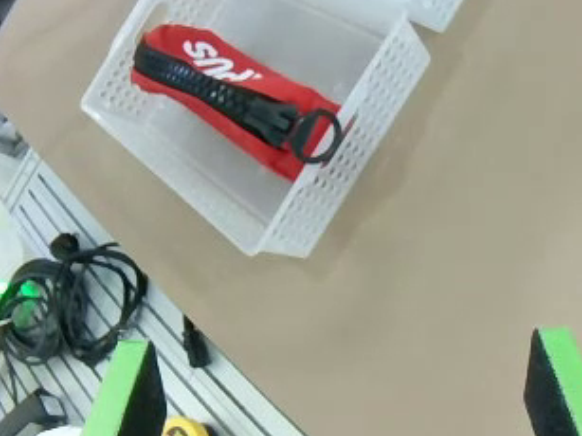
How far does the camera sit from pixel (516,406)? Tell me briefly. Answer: Relative to the camera, pixel (516,406) sits at a depth of 431 millimeters.
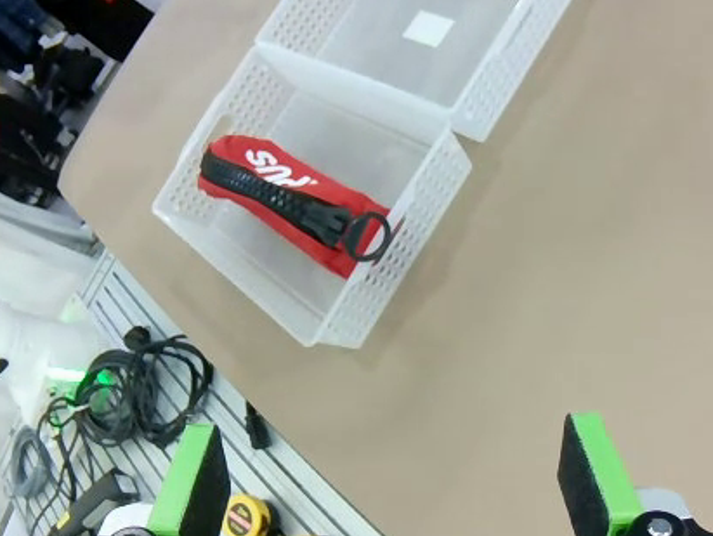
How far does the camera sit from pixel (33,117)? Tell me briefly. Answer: Relative to the camera, pixel (33,117) sits at a depth of 2106 millimeters.
